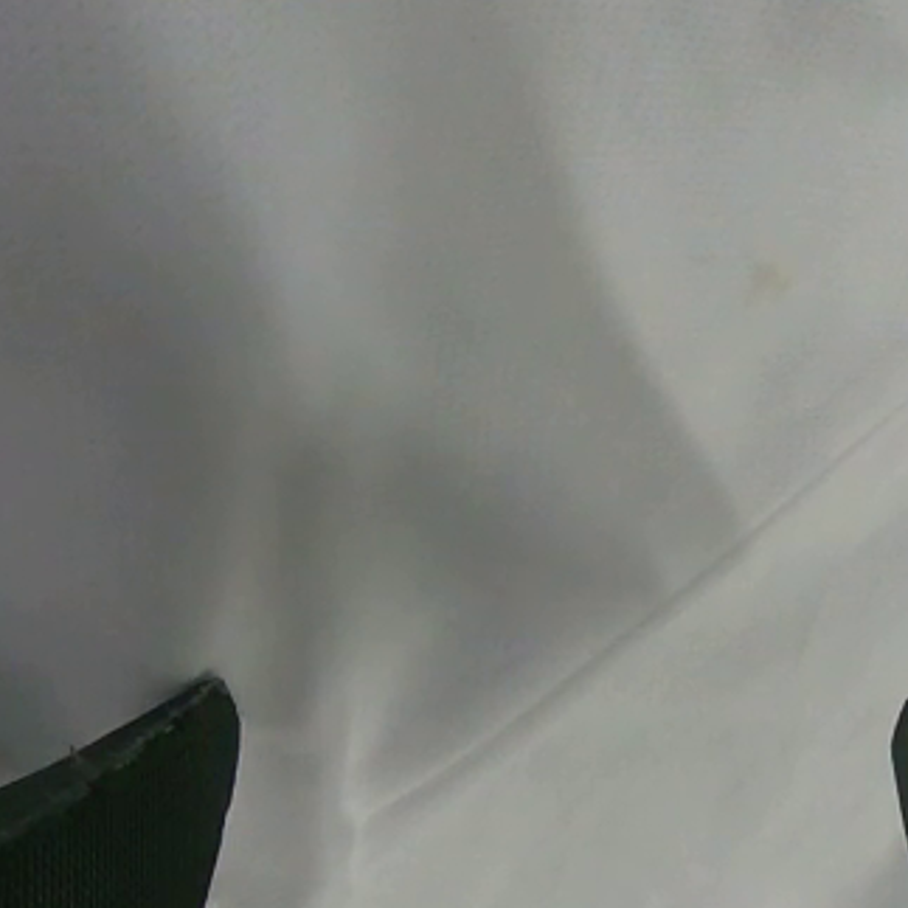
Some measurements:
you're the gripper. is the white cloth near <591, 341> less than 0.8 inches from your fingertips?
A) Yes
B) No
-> B
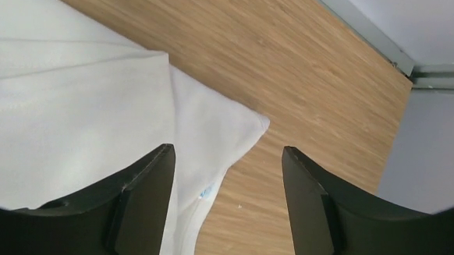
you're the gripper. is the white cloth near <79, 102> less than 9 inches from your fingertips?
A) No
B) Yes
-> B
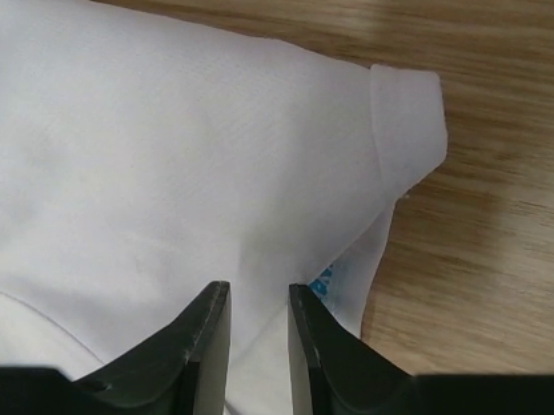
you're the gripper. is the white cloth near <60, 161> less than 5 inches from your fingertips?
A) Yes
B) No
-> A
